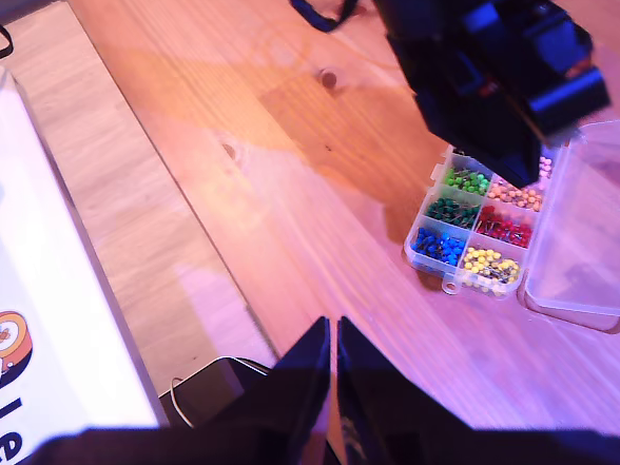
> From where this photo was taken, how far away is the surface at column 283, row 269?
about 29.5 centimeters
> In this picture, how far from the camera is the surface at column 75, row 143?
about 152.4 centimeters
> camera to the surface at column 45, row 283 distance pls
about 30.5 centimeters
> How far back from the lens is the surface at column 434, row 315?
about 26.5 centimeters
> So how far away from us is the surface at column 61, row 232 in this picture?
about 32.5 centimeters
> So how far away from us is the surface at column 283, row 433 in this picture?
about 7.0 centimeters
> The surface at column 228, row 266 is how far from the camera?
about 30.2 centimeters
